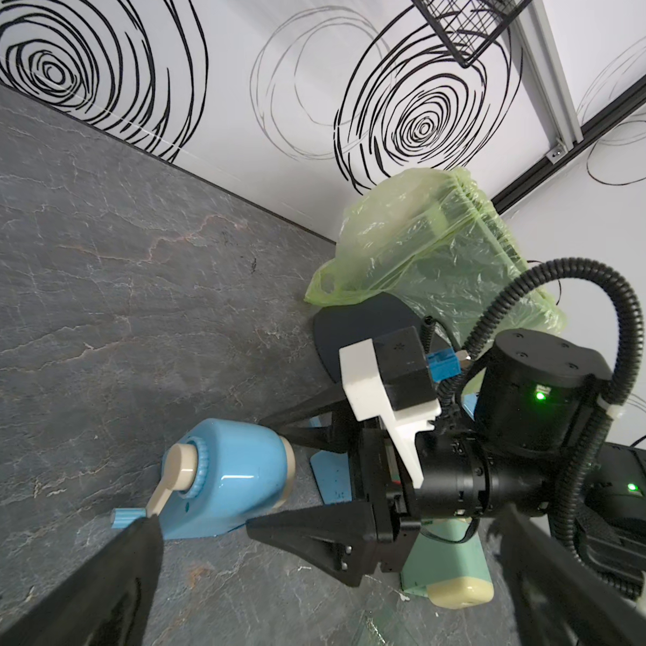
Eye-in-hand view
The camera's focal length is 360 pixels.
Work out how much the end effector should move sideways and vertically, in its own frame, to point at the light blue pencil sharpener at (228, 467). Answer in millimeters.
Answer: The in-plane displacement from the gripper axis to the light blue pencil sharpener at (228, 467) amounts to 60 millimeters left and 82 millimeters down.
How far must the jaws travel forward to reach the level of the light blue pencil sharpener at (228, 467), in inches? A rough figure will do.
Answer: 4 inches more.
